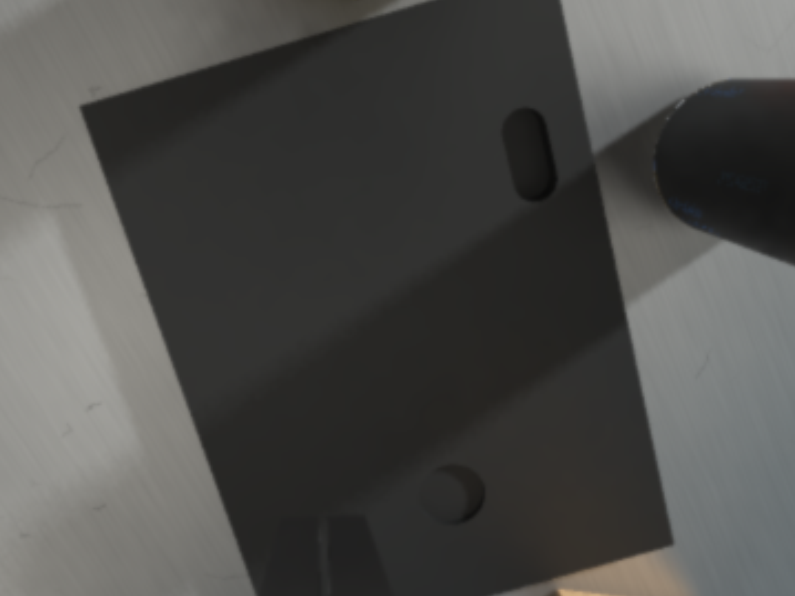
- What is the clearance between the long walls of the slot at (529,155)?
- Roughly 1.5 cm.
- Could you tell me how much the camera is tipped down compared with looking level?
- Roughly 74°.
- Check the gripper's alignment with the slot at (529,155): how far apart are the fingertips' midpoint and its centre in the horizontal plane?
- Roughly 8.1 cm.
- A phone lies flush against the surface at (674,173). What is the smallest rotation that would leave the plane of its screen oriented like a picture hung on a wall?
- Roughly 0°.
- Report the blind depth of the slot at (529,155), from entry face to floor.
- Roughly 1.0 cm.
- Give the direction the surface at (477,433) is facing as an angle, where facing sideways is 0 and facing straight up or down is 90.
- Roughly 90°.
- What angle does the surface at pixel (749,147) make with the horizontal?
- Roughly 90°.
